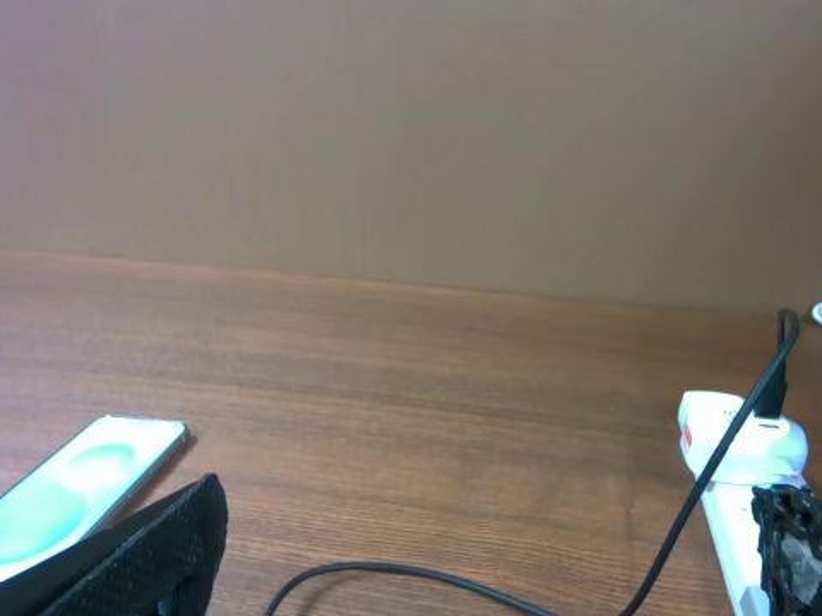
Give the straight-line distance between the phone and the tool tip. (Unit: centimetres)
Answer:
The distance from the fingertips to the phone is 35.2 cm.
